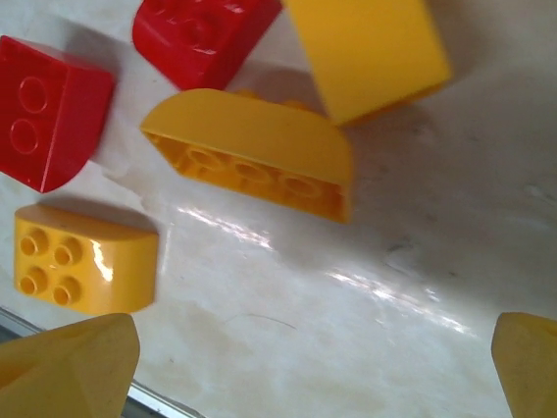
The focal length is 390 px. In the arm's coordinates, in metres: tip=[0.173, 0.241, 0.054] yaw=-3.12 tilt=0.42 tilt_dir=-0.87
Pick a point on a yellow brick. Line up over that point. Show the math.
Yellow brick: pixel (358, 11)
Going straight down, the gripper lands at: (351, 268)
Gap right in the image: about 0.007 m
Gap up in the image: about 0.078 m
Image right, in the arm's axes = (cos(yaw), sin(yaw)) = (cos(-3.12), sin(-3.12)) = (-1.000, -0.022)
Image up, in the arm's axes = (-sin(yaw), cos(yaw)) = (0.022, -1.000)
Move = gap right * image right + gap up * image up = 0.007 * (-1.000, -0.022) + 0.078 * (0.022, -1.000) = (-0.005, -0.078) m
Goal = tip + move = (0.173, 0.241) + (-0.005, -0.078) = (0.168, 0.163) m
Length of the move = sqrt((-0.005)^2 + (-0.078)^2) = 0.078 m
Lined up before the move (within 0.02 m)? 0.078 >= 0.02, so no
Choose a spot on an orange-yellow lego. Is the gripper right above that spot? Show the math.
Orange-yellow lego: pixel (81, 263)
Going straight down, the gripper lands at: (351, 268)
Gap right in the image: about -0.099 m
Gap up in the image: about 0.000 m
Image right, in the arm's axes = (cos(yaw), sin(yaw)) = (cos(-3.12), sin(-3.12)) = (-1.000, -0.022)
Image up, in the arm's axes = (-sin(yaw), cos(yaw)) = (0.022, -1.000)
Move = gap right * image right + gap up * image up = -0.099 * (-1.000, -0.022) + 0.000 * (0.022, -1.000) = (0.099, 0.002) m
Goal = tip + move = (0.173, 0.241) + (0.099, 0.002) = (0.272, 0.243) m
Length of the move = sqrt(0.099^2 + 0.002^2) = 0.099 m
Lined up (within 0.02 m)? 0.099 >= 0.02, so no
